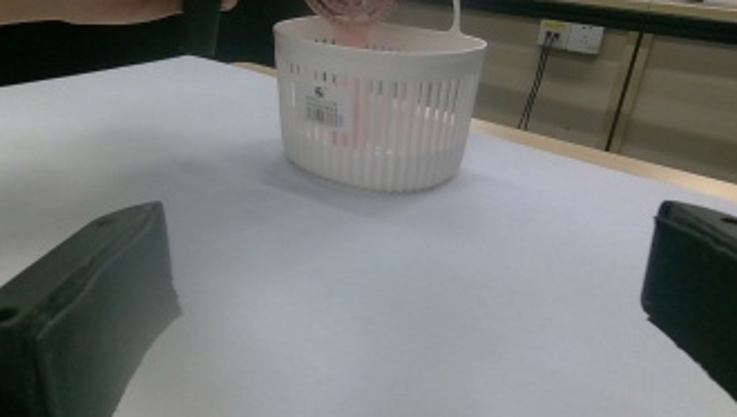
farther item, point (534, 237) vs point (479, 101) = point (479, 101)
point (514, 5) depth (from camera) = 140cm
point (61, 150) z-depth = 38cm
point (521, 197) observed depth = 35cm
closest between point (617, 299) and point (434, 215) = point (617, 299)
